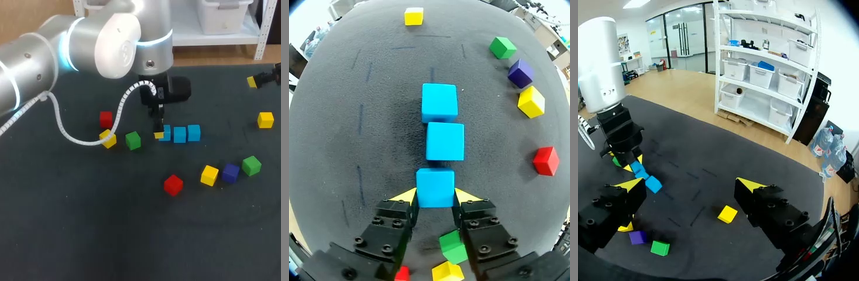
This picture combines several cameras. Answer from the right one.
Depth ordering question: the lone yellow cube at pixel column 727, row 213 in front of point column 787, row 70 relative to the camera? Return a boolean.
true
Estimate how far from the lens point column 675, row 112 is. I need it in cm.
Roughly 51.3 centimeters from the viewpoint.
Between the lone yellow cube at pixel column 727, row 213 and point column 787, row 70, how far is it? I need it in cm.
Estimated: 166.8 centimeters.
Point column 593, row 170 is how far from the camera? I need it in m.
0.260 meters, roughly.
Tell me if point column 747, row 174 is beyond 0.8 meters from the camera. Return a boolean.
false
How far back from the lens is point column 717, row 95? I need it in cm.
Somewhere near 153.9 centimeters.
